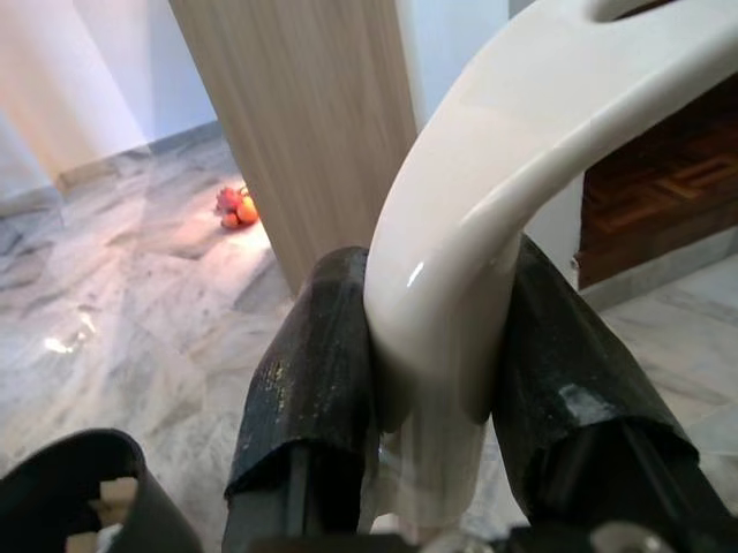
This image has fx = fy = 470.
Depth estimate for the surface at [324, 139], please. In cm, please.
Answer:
The distance from the camera to the surface at [324, 139] is 111.8 centimetres.
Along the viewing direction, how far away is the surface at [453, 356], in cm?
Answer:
The range from the camera to the surface at [453, 356] is 6.3 centimetres.
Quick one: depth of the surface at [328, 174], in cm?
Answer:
The picture puts the surface at [328, 174] at a depth of 116.9 centimetres.
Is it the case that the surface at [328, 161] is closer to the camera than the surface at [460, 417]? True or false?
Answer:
False.
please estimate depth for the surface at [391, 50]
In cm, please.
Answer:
The distance from the camera to the surface at [391, 50] is 105.4 centimetres.
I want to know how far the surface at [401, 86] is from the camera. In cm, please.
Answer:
In this image, the depth of the surface at [401, 86] is roughly 110.7 centimetres.
